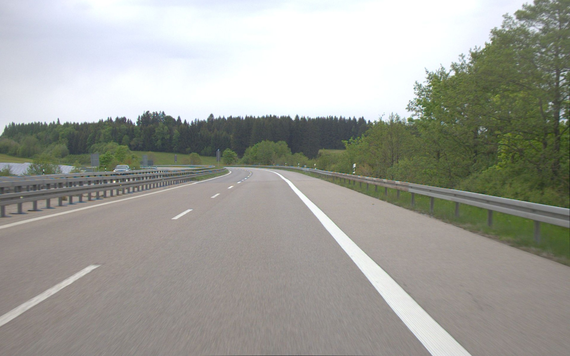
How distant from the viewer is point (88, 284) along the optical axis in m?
12.7

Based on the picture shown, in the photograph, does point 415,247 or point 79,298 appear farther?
point 415,247

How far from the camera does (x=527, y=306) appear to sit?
10964 millimetres

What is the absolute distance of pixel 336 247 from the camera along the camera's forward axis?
18212 millimetres

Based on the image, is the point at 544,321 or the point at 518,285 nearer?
the point at 544,321

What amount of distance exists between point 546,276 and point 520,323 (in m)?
4.31

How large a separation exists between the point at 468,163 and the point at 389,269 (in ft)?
139

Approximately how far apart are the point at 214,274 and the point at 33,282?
8.00 feet

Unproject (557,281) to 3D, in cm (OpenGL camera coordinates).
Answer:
(360, -141, -1337)

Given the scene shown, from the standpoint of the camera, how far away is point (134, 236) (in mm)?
20606

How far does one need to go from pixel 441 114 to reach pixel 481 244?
160 feet

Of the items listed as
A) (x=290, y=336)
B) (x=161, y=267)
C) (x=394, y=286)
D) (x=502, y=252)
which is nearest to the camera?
(x=290, y=336)

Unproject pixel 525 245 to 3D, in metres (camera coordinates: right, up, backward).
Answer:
(4.49, -1.31, -18.83)

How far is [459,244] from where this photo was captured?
1917cm

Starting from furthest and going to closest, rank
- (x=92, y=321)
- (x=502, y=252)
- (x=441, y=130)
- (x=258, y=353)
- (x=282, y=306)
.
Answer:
(x=441, y=130) → (x=502, y=252) → (x=282, y=306) → (x=92, y=321) → (x=258, y=353)

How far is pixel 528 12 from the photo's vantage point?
41184 millimetres

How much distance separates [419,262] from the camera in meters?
15.6

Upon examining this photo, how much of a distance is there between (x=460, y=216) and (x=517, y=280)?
1370 cm

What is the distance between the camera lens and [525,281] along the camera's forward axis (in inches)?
527

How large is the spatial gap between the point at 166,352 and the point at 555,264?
8876mm

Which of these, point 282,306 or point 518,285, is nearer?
point 282,306

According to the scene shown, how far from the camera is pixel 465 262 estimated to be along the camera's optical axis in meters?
15.5

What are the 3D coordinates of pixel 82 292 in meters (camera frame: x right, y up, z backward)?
(-2.35, -1.37, -11.89)
